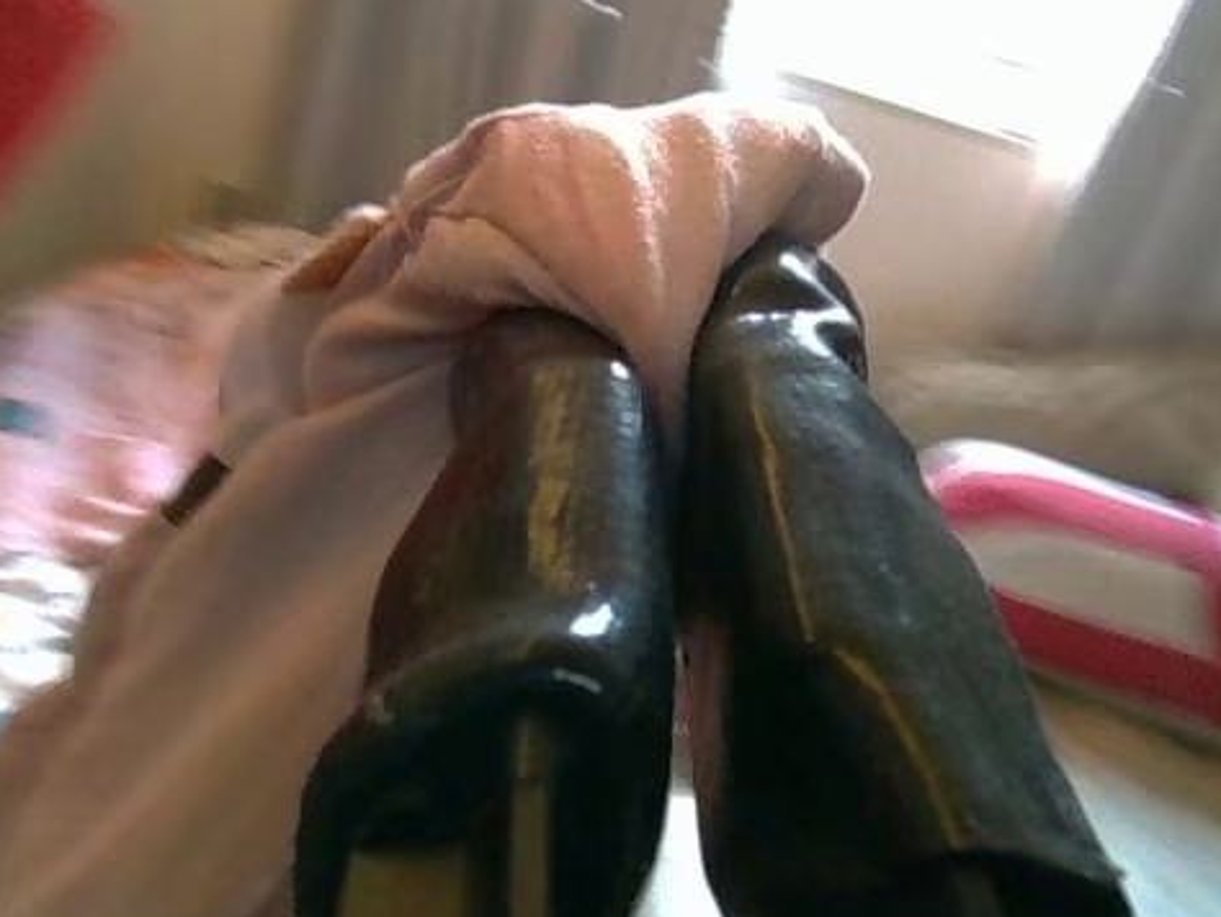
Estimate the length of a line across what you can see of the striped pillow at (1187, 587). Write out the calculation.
True span ~ 21.0 cm
Opposite edges: (1152, 719), (1208, 510)
Span in the image = sqrt((1208 - 1152)**2 + (719 - 510)**2) = 216 px
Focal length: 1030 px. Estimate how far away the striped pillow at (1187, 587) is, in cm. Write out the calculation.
Distance from the camera = focal length * true span / span in the image = 1030 * 21.0 / 216 = 100.1 cm
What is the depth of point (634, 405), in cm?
7.1
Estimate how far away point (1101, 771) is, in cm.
88.4
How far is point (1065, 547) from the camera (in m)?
0.969
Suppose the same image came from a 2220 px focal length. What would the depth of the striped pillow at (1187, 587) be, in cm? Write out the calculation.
Distance from the camera = focal length * true span / span in the image = 2220 * 21.0 / 216 = 215.8 cm
